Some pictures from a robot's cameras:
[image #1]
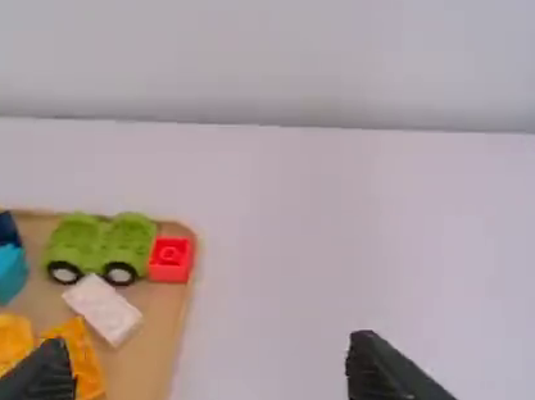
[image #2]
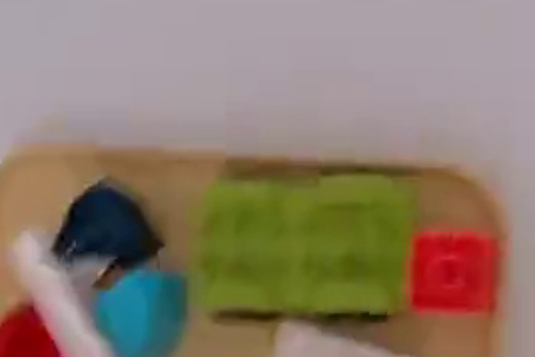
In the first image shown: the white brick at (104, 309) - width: 3.2 centimeters
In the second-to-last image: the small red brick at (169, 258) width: 3.7 centimeters
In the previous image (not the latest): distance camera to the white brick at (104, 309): 38.8 centimeters
